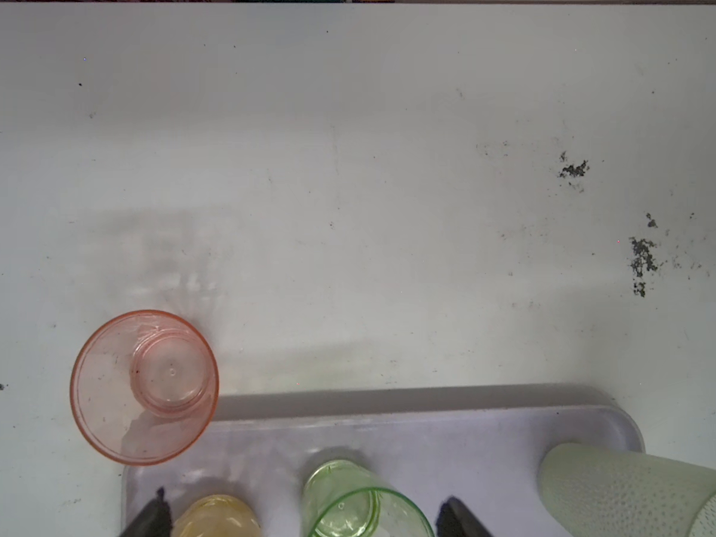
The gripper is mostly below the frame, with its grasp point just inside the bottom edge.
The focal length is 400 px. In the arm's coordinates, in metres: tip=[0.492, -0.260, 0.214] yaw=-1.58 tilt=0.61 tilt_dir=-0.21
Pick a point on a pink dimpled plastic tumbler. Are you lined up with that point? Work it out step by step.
Pink dimpled plastic tumbler: at (143, 385)
Going straight down, the gripper lands at: (258, 404)
Error right in the picture ~ -0.079 m
Error up in the picture ~ 0.013 m
Picture right, in the arm's axes = (cos(yaw), sin(yaw)) = (cos(-1.58), sin(-1.58)) = (-0.009, -1.000)
Picture up, in the arm's axes = (-sin(yaw), cos(yaw)) = (1.000, -0.009)
Move = error right * picture right + error up * picture up = -0.079 * (-0.009, -1.000) + 0.013 * (1.000, -0.009) = (0.014, 0.079) m
Target = tip + move = (0.492, -0.260) + (0.014, 0.079) = (0.506, -0.181) m
Length of the move = sqrt(0.014**2 + 0.079**2) = 0.080 m
Lined up (within 0.02 m)? 0.080 >= 0.02, so no
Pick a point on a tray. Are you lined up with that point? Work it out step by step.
Tray: at (465, 453)
Going straight down, the gripper lands at: (258, 404)
Error right in the picture ~ 0.154 m
Error up in the picture ~ -0.038 m
Picture right, in the arm's axes = (cos(yaw), sin(yaw)) = (cos(-1.58), sin(-1.58)) = (-0.009, -1.000)
Picture up, in the arm's axes = (-sin(yaw), cos(yaw)) = (1.000, -0.009)
Move = error right * picture right + error up * picture up = 0.154 * (-0.009, -1.000) + (-0.038) * (1.000, -0.009) = (-0.039, -0.154) m
Target = tip + move = (0.492, -0.260) + (-0.039, -0.154) = (0.453, -0.414) m
Length of the move = sqrt((-0.039)**2 + (-0.154)**2) = 0.159 m
Lined up (within 0.02 m)? 0.159 >= 0.02, so no
